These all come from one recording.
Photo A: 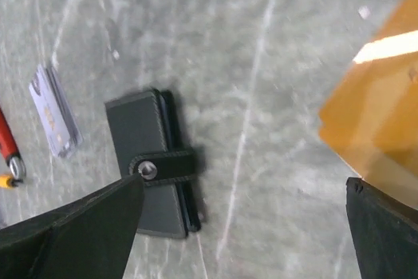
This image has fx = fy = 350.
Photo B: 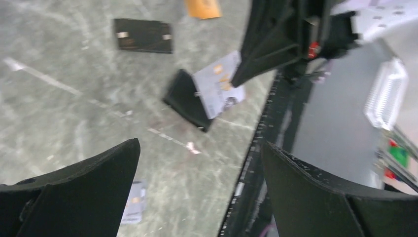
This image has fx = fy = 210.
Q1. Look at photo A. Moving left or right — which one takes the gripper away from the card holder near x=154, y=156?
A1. right

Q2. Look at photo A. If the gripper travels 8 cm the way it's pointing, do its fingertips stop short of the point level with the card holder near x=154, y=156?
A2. no

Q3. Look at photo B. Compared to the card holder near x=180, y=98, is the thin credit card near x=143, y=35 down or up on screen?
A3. up

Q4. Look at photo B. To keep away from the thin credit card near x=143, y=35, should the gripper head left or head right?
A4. right

